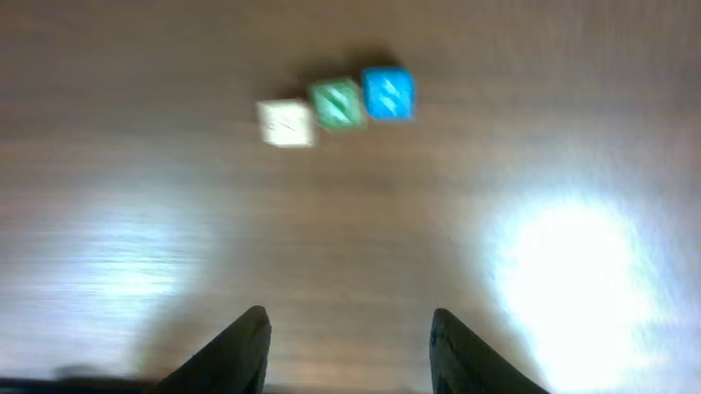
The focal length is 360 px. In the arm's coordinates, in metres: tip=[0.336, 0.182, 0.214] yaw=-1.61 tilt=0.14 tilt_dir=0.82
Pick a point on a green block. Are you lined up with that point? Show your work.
Green block: pixel (336, 102)
Going straight down, the gripper lands at: (375, 150)
Offset right in the image ≈ -0.029 m
Offset up in the image ≈ 0.043 m
Image right, in the arm's axes = (cos(yaw), sin(yaw)) = (cos(-1.61), sin(-1.61)) = (-0.039, -0.999)
Image up, in the arm's axes = (-sin(yaw), cos(yaw)) = (0.999, -0.039)
Move = offset right * image right + offset up * image up = -0.029 * (-0.039, -0.999) + 0.043 * (0.999, -0.039) = (0.044, 0.027) m
New position = tip + move = (0.336, 0.182) + (0.044, 0.027) = (0.380, 0.209) m
Distance to move = sqrt(0.044^2 + 0.027^2) = 0.052 m
Lined up (within 0.02 m)? 0.052 >= 0.02, so no
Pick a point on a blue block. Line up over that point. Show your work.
Blue block: pixel (388, 81)
Going straight down, the gripper lands at: (375, 150)
Offset right in the image ≈ 0.008 m
Offset up in the image ≈ 0.057 m
Image right, in the arm's axes = (cos(yaw), sin(yaw)) = (cos(-1.61), sin(-1.61)) = (-0.039, -0.999)
Image up, in the arm's axes = (-sin(yaw), cos(yaw)) = (0.999, -0.039)
Move = offset right * image right + offset up * image up = 0.008 * (-0.039, -0.999) + 0.057 * (0.999, -0.039) = (0.057, -0.010) m
New position = tip + move = (0.336, 0.182) + (0.057, -0.010) = (0.393, 0.172) m
Distance to move = sqrt(0.057^2 + (-0.010)^2) = 0.058 m
Already lined up (within 0.02 m)? 0.058 >= 0.02, so no
